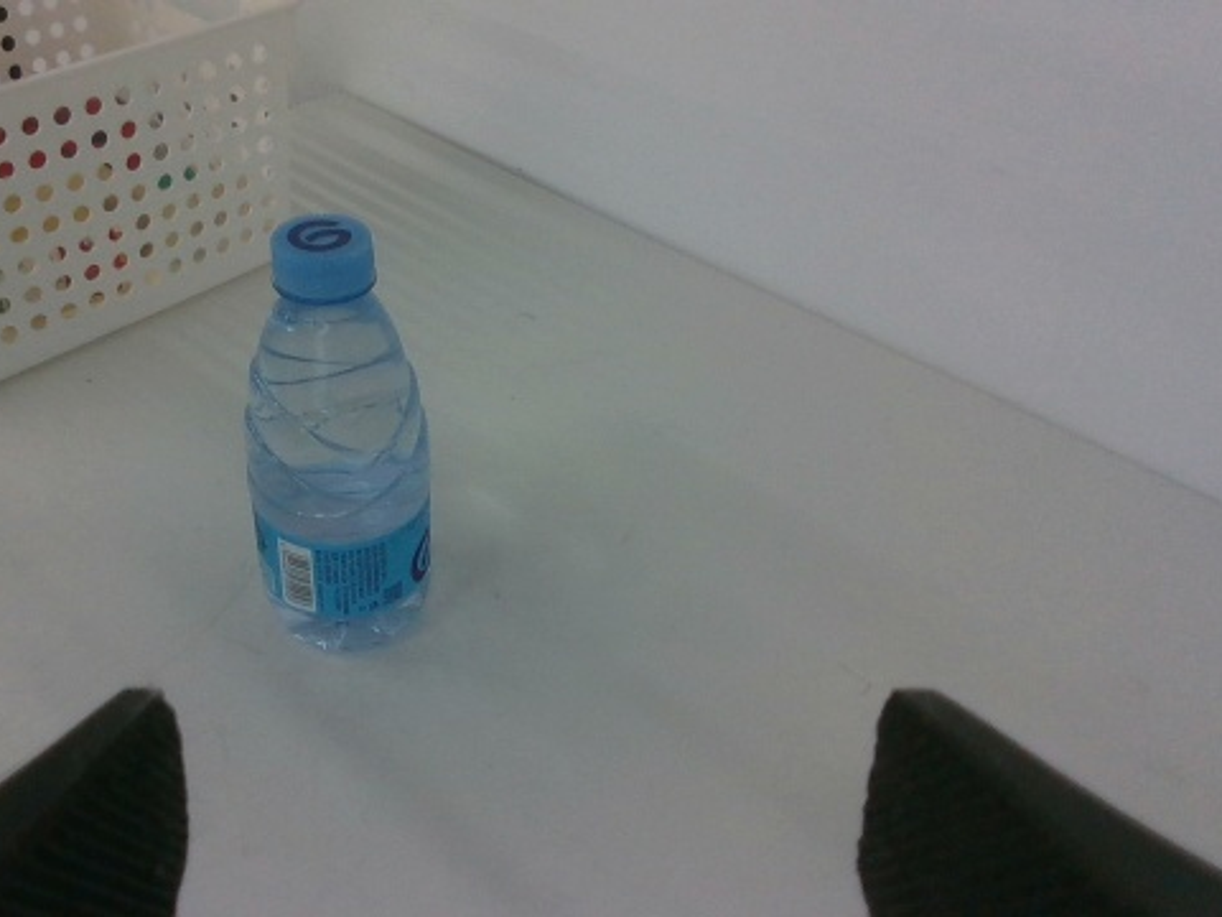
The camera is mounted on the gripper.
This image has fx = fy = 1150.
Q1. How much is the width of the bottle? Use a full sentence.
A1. The span of the bottle from edge to edge is 61mm.

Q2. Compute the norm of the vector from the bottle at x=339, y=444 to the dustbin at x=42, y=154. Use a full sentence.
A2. In the real scene, the bottle and the dustbin are separated by 232mm, point to point.

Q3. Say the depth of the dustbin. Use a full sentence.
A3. The camera depth at the dustbin is 503mm.

